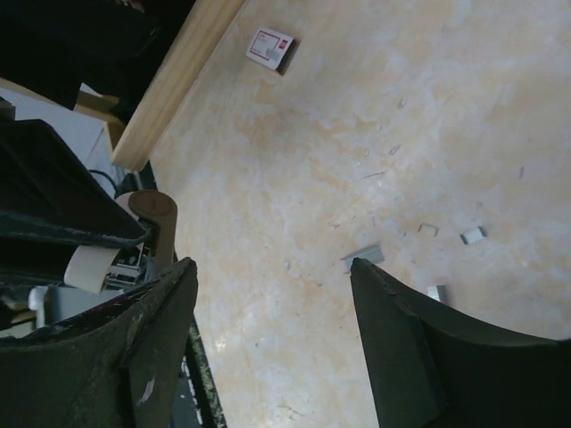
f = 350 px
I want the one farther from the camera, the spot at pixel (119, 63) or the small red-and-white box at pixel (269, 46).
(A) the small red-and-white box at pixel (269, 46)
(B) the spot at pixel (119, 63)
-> B
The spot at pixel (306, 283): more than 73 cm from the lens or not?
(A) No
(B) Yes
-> A
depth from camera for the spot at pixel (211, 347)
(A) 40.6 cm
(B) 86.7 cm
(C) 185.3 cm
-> A
